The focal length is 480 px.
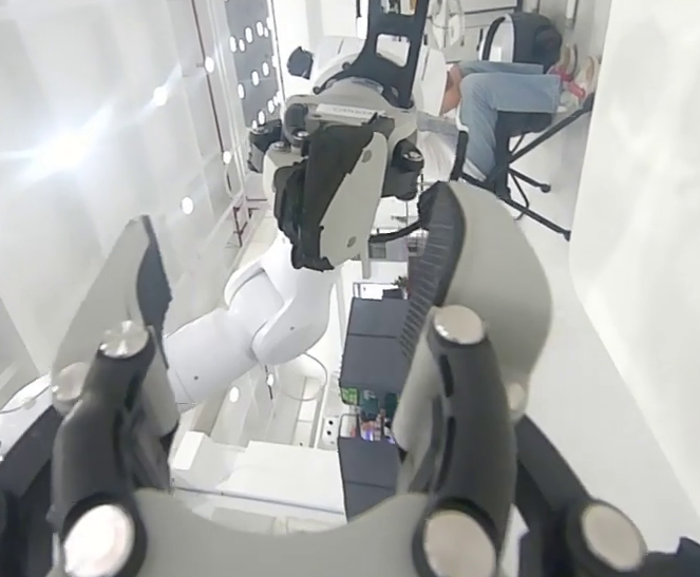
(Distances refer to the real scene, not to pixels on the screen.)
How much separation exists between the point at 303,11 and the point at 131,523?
24.375ft

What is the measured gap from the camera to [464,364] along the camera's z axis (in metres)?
0.086

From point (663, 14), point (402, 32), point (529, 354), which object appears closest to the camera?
point (529, 354)

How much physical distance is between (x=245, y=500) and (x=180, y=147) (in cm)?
472.1

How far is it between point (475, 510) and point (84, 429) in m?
0.059

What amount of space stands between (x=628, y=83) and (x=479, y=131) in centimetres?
209.2

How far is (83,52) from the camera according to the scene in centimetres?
460.5

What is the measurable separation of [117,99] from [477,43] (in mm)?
4215

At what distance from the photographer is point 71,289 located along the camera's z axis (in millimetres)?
4830

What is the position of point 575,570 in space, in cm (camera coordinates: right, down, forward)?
(3.0, 3.8, 7.8)

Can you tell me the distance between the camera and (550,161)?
113.09 inches

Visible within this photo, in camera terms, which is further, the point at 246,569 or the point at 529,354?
the point at 529,354

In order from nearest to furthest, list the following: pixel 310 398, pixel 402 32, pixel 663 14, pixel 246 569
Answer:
pixel 246 569
pixel 402 32
pixel 663 14
pixel 310 398

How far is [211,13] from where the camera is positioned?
6244mm

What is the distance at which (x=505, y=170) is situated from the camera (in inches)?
98.13

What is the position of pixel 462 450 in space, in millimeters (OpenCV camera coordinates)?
(16, 23, 76)

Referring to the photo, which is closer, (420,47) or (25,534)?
(25,534)

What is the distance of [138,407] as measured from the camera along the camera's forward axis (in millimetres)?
83

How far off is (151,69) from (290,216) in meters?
6.623

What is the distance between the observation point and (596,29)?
2086 millimetres

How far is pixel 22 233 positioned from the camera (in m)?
4.229

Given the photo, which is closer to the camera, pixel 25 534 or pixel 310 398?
pixel 25 534

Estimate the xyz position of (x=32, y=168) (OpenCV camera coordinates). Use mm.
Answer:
(-3233, -1210, 4220)
